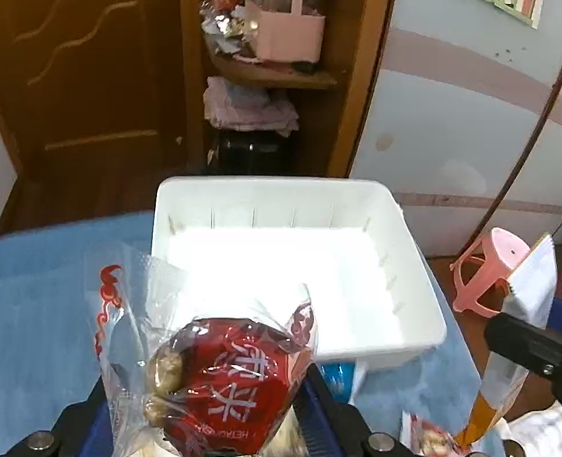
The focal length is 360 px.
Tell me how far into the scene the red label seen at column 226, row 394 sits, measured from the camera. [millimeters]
approx. 79 mm
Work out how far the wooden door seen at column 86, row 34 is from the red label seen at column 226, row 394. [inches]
approx. 56.5 in
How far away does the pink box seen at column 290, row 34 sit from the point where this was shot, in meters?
approx. 0.838 m
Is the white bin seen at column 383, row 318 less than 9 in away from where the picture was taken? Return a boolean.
false
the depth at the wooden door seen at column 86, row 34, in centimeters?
approx. 106.4 cm
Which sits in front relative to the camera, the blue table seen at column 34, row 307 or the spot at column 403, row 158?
the blue table seen at column 34, row 307
